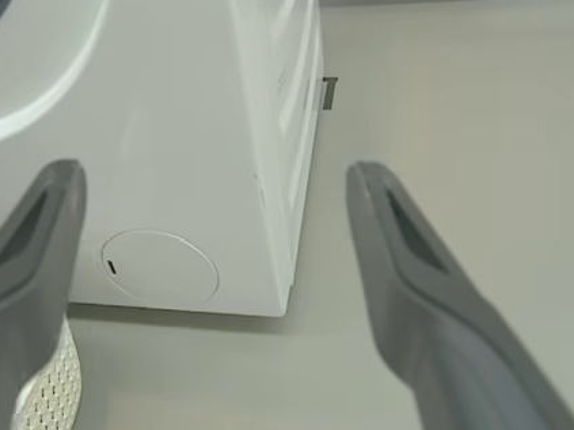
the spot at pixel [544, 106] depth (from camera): 889 millimeters
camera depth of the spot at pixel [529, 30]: 1034 millimeters
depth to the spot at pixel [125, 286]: 621 millimeters
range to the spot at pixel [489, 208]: 759 millimeters
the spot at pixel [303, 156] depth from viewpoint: 745 millimeters
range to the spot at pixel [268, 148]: 538 millimeters
